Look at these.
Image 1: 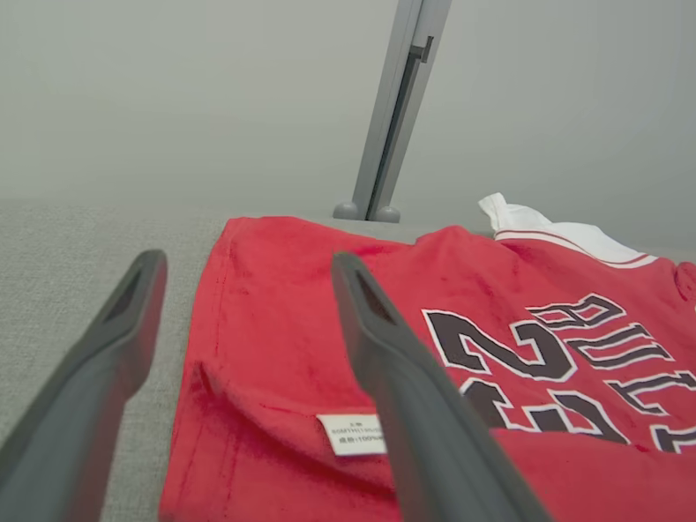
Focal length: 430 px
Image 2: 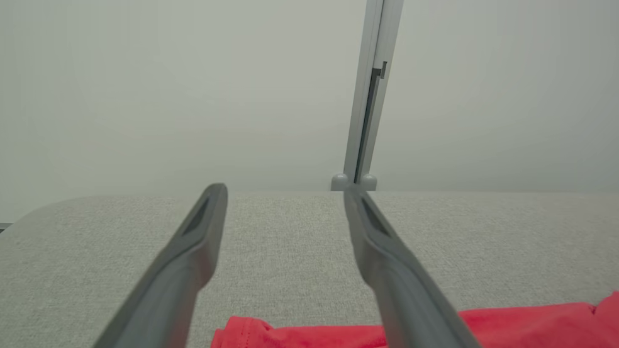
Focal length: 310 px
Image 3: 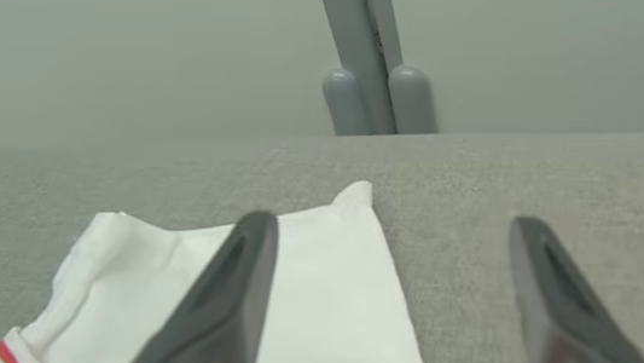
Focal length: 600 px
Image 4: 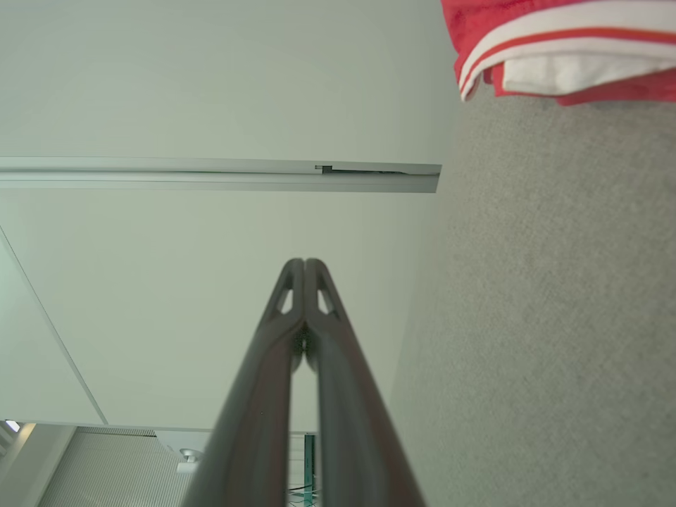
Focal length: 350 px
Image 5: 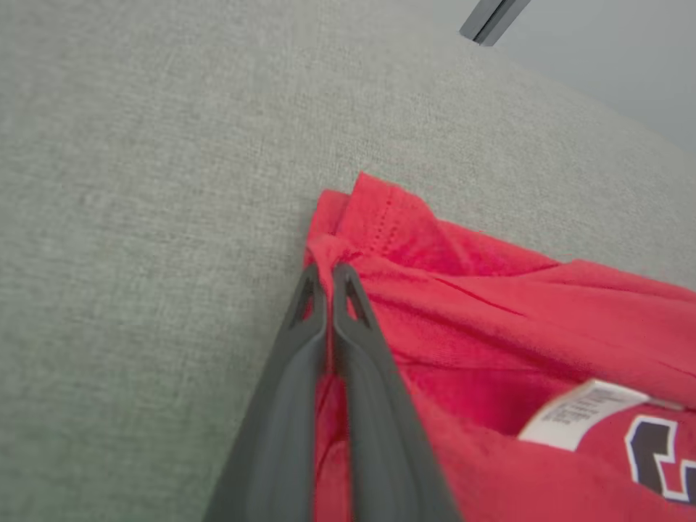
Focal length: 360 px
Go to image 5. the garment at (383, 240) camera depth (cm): 13.0
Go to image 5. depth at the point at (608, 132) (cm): 27.7
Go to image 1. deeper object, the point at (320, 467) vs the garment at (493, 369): garment at (493, 369)
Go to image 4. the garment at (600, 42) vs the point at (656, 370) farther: point at (656, 370)
